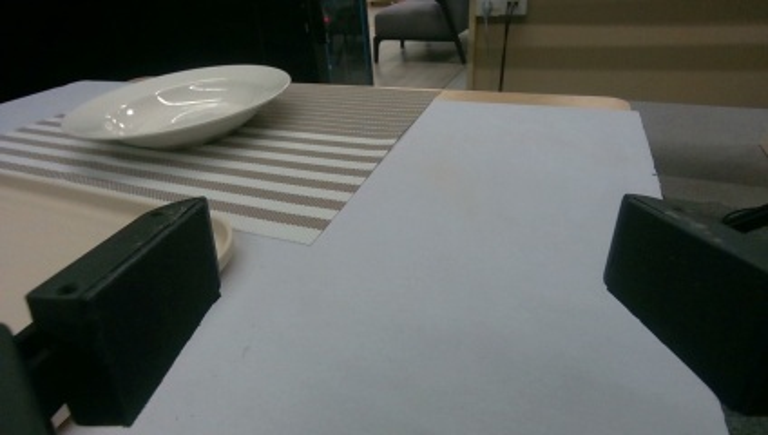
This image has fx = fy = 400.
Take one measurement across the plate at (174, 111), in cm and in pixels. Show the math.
Physical size ≈ 18.7 cm
Edge pixels: (67, 132), (283, 89)
Size in pixels = sqrt((283 - 67)^2 + (132 - 89)^2) = 220 px
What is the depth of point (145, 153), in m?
0.368
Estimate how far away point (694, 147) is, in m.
1.787
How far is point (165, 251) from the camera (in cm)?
7.0
